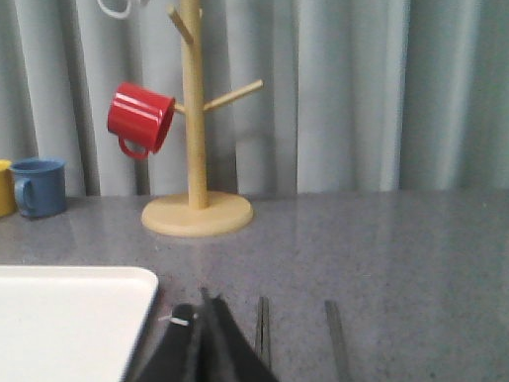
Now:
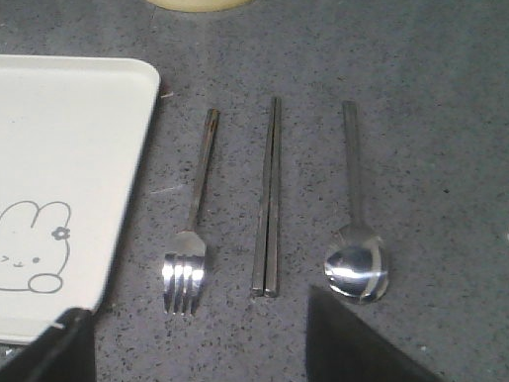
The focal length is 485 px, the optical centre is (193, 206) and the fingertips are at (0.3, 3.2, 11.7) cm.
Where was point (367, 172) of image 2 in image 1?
[353, 359]
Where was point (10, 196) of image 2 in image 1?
out of view
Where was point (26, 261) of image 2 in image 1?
out of view
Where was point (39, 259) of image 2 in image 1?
out of view
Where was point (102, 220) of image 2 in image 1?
out of view
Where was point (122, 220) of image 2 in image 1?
out of view
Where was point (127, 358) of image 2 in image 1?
out of view
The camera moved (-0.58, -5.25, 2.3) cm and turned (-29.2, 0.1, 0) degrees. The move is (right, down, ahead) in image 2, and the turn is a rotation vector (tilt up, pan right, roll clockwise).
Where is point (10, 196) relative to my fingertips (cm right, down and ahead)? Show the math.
In image 1: out of view, so can't triangulate
Estimated depth ≈ 33.9 cm
Right of the camera = (x - centre x) × depth / focal length = (10 - 193) × 33.9 / 485 = -12.8 cm
Down from the camera = (y - centre y) × depth / focal length = (196 - 206) × 33.9 / 485 = -0.7 cm
Offset = (right, down, depth) - fingertips = (-12.8, -0.7, 33.9) - (0.3, 3.2, 11.7) = (-13.1, -3.9, 22.2) cm
Between the fingers? no
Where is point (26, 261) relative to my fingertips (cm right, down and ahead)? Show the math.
In image 1: out of view, so can't triangulate
Estimated depth ≈ 30.1 cm
Right of the camera = (x - centre x) × depth / focal length = (26 - 193) × 30.1 / 485 = -10.4 cm
Down from the camera = (y - centre y) × depth / focal length = (261 - 206) × 30.1 / 485 = 3.4 cm
Offset = (right, down, depth) - fingertips = (-10.4, 3.4, 30.1) - (0.3, 3.2, 11.7) = (-10.7, 0.2, 18.4) cm
Between the fingers? no
